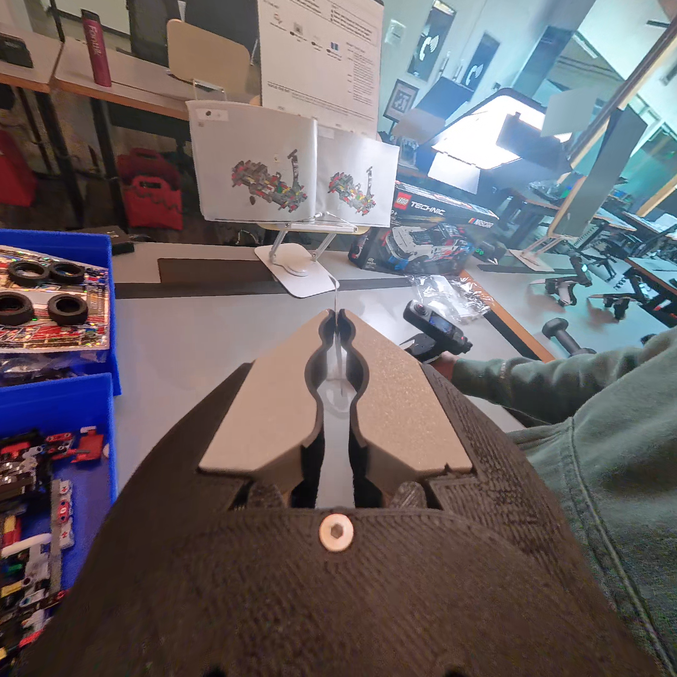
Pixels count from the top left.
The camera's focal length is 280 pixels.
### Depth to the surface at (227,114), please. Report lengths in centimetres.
The depth is 50.9 centimetres.

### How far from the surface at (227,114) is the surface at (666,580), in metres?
roughly 0.757 metres

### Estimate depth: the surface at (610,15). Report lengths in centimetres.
Roughly 422.7 centimetres from the viewpoint.

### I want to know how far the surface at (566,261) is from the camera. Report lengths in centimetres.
I'd say 164.1 centimetres.

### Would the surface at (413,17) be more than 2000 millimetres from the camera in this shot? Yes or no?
Yes.

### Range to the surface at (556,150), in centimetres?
About 63.8 centimetres from the camera.

